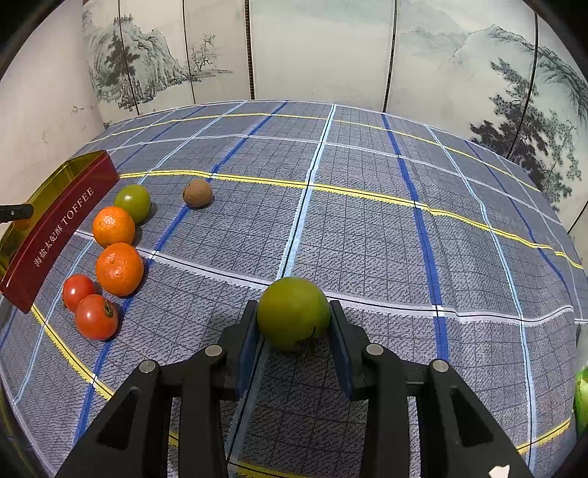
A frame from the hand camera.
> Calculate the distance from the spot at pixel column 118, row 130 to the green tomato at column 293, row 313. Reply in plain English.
The actual distance between the spot at pixel column 118, row 130 and the green tomato at column 293, row 313 is close to 73.3 centimeters.
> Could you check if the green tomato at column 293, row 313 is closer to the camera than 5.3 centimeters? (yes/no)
no
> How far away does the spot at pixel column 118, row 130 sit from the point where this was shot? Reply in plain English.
Looking through the camera, the spot at pixel column 118, row 130 is about 45.0 centimeters away.
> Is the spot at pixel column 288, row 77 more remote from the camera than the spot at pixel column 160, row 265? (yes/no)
yes
